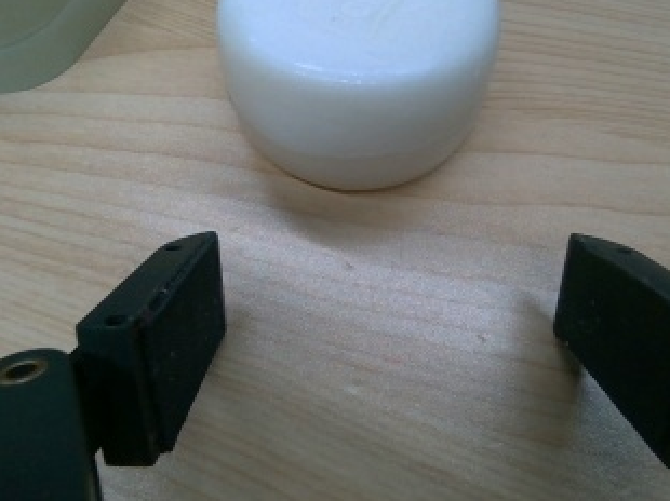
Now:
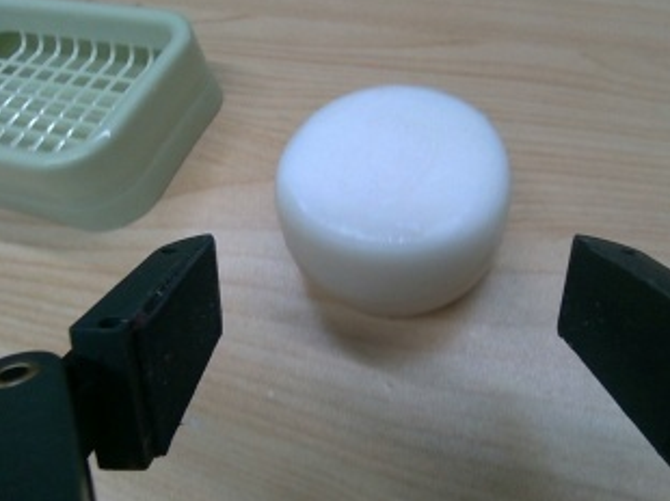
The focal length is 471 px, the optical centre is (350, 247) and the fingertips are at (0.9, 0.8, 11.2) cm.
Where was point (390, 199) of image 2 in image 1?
[356, 30]
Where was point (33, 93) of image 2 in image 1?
out of view
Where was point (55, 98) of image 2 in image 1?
out of view
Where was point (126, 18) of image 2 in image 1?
out of view
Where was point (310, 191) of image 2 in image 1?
[259, 16]
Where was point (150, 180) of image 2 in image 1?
[62, 33]
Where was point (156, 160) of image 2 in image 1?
[70, 9]
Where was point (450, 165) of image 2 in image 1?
out of view
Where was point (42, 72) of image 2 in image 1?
out of view
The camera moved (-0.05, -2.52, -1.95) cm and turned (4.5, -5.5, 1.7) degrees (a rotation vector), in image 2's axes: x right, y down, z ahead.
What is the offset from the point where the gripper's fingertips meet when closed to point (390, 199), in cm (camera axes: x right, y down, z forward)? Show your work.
Match in image 1: (356, 30)
Lens distortion: small
Corrected for the turn = (356, 30) rotated by (-4.5, 5.5, -1.7) degrees = (395, 72)
Parallax in y = 72 − 199 = -127 px
Pixels from centre = 72 − 247 = -175 px
Depth = (focal length × move down − pixels from centre × move ahead) / parallax = (471 × (-2.52) − (-175) × (-1.95)) / (-127) = (-1186.92 − 341.25) / (-127) = -1528.17 / (-127) = 12.0 cm
Right of the camera = (x − centre x) × depth / focal length = (390 − 350) × 12.0 / 471 = 1.0 cm
Down from the camera = (y − centre y) × depth / focal length = (199 − 247) × 12.0 / 471 = -1.2 cm
Offset = (right, down, depth) − fingertips = (1.0, -1.2, 12.0) − (0.9, 0.8, 11.2) = (0.1, -2.0, 0.8) cm
Would the fingertips close on that exact spot? maybe
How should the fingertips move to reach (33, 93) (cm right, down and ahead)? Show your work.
Match in image 1: out of view, so can't triangulate
Depth by eye ≈ 19.6 cm
Right of the camera = (x − centre x) × depth / focal length = (33 − 350) × 19.6 / 471 = -13.2 cm
Down from the camera = (y − centre y) × depth / focal length = (93 − 247) × 19.6 / 471 = -6.4 cm
Offset = (right, down, depth) − fingertips = (-13.2, -6.4, 19.6) − (0.9, 0.8, 11.2) = (-14.1, -7.2, 8.4) cm
Would the fingertips close on that exact spot? no
